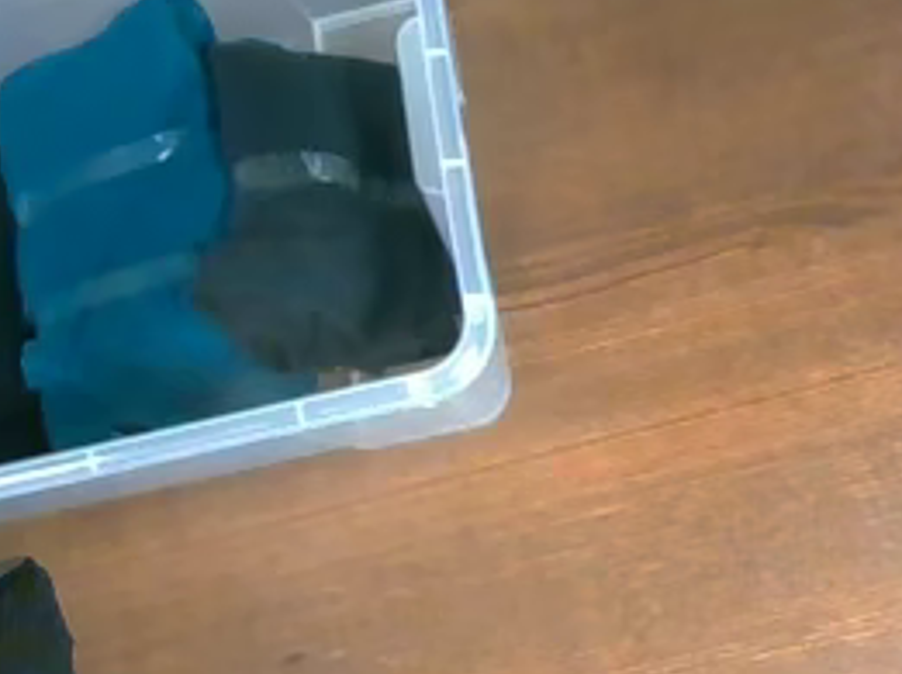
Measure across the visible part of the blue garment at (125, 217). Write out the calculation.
Real size: about 10.3 cm
Opposite edges: (17, 248), (227, 189)
Size in the image = sqrt((227 - 17)^2 + (248 - 189)^2) = 218 px
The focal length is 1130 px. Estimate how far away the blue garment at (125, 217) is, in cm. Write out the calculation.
Depth = focal length * real size / size in the image = 1130 * 10.3 / 218 = 53.4 cm
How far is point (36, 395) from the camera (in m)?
0.51
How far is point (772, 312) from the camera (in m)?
0.54
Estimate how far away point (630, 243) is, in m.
0.56
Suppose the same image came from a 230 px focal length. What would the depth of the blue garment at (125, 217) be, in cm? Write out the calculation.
Depth = focal length * real size / size in the image = 230 * 10.3 / 218 = 10.9 cm
